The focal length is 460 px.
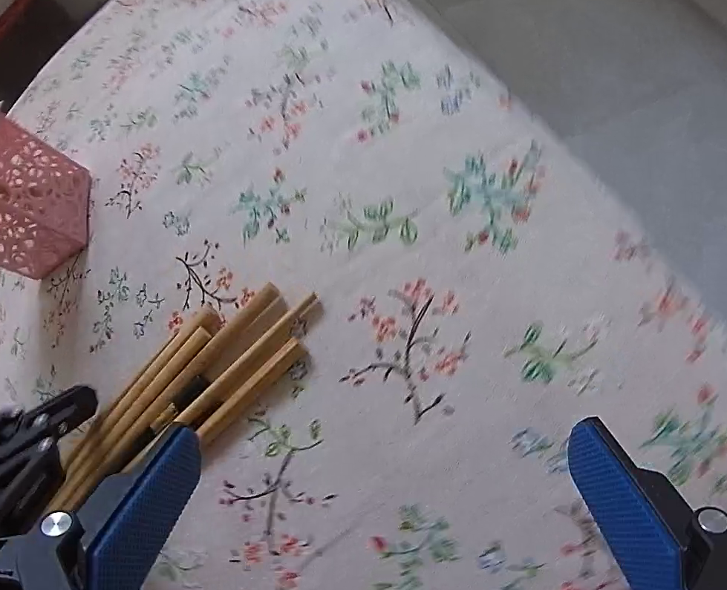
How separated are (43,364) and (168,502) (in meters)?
0.250

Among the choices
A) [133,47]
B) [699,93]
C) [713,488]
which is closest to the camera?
[713,488]

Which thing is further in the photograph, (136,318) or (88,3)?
(88,3)

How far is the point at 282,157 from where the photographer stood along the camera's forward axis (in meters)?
0.234

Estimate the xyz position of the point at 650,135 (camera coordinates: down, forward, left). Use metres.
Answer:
(-0.187, 0.429, -0.329)

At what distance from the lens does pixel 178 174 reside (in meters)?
0.260

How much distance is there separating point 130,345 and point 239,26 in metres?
0.239

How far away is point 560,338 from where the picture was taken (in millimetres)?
163

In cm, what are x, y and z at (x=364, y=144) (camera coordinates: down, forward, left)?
(-7.5, 21.9, 0.0)

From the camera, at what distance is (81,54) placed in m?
0.371

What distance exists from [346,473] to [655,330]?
0.136m

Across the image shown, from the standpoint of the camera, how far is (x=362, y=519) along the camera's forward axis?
169 millimetres

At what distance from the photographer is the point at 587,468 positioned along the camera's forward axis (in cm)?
9.6

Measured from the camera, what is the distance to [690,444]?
0.134m

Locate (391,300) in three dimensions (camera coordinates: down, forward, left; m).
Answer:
(0.002, 0.191, -0.012)

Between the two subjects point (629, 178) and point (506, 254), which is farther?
point (629, 178)

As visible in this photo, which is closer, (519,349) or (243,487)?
(519,349)

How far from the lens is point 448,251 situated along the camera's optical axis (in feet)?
0.619

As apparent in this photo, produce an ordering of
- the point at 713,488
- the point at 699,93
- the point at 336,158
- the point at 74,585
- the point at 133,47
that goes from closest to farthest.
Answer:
the point at 74,585 < the point at 713,488 < the point at 336,158 < the point at 133,47 < the point at 699,93

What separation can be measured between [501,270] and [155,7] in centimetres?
41.8

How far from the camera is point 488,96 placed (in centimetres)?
20.4

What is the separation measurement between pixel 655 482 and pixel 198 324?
0.657ft

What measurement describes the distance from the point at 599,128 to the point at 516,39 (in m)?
0.180
